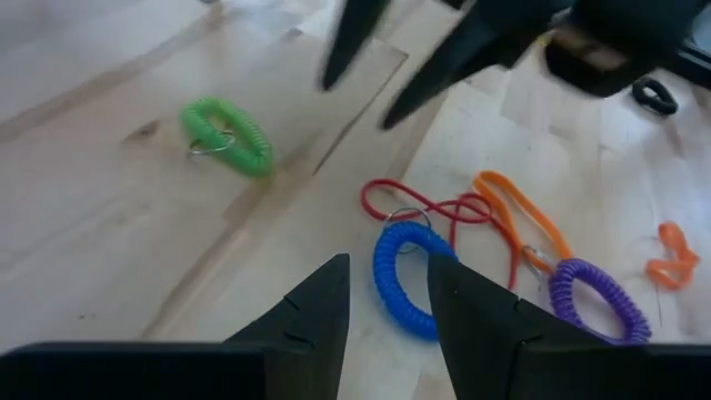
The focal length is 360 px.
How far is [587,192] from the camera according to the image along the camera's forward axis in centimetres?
25.5

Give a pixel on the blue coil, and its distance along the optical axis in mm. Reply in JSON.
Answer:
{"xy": [402, 277], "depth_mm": 173}

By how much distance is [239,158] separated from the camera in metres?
0.19

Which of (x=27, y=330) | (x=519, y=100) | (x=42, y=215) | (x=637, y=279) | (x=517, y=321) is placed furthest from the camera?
(x=519, y=100)

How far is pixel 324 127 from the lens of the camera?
222mm

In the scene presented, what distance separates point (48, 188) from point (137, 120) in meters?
0.05

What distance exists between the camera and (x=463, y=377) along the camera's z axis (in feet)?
0.27

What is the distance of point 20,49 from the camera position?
194 mm

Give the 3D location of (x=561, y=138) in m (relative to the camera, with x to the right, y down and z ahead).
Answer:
(0.164, -0.053, 0.290)

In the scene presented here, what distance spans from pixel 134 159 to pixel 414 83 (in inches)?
5.37

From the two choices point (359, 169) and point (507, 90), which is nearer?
point (359, 169)

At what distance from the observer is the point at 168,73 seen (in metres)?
0.21

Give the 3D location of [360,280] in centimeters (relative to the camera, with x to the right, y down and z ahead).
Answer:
(0.1, 3.5, 16.6)

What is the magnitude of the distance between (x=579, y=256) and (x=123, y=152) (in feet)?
0.84

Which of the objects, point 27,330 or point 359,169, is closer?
point 27,330

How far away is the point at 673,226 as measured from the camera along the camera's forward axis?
9.57 inches

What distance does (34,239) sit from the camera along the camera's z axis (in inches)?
5.47

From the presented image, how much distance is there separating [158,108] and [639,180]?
0.35m
